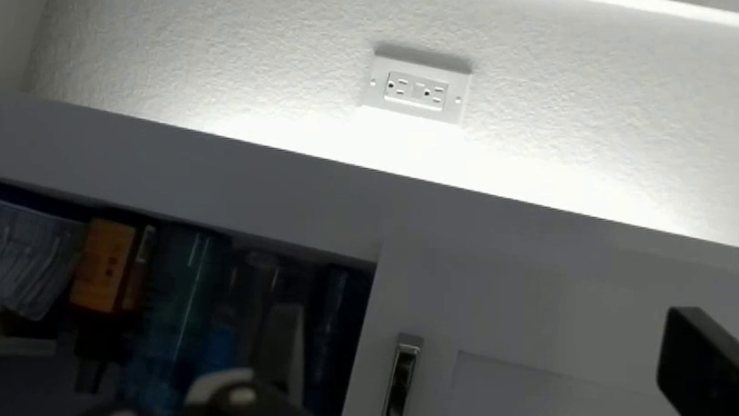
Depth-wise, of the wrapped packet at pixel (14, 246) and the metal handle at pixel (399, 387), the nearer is the metal handle.
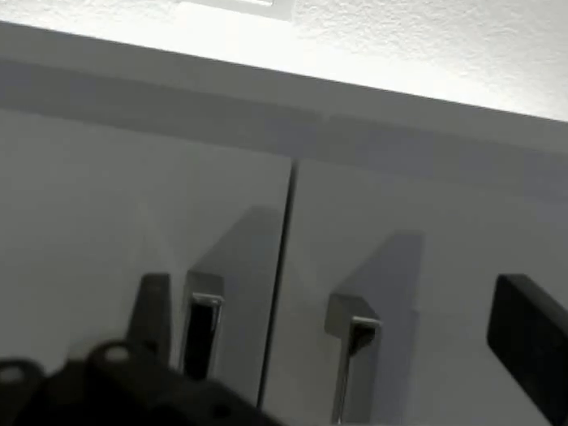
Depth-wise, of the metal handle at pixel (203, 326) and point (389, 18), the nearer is the metal handle at pixel (203, 326).
